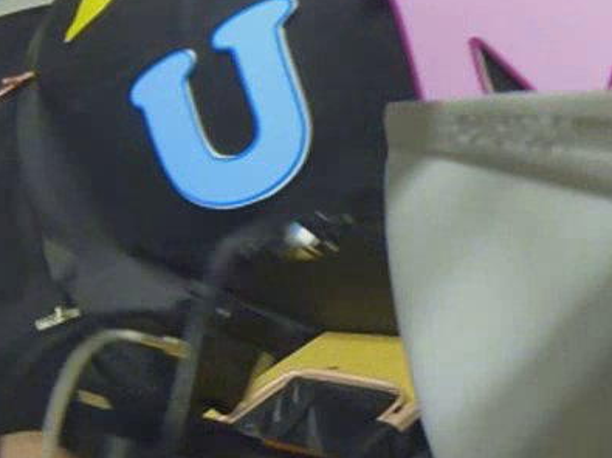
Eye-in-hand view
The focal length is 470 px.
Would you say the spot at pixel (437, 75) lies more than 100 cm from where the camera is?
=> No
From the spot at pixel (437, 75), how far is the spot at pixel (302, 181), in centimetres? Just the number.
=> 22.3
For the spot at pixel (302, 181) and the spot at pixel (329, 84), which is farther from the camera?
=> spot at pixel (302, 181)
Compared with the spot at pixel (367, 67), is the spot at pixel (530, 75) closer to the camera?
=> Yes
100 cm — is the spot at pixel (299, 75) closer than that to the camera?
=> Yes
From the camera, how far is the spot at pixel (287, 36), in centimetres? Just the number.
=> 45.9
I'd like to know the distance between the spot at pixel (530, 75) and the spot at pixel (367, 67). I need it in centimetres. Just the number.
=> 16.2
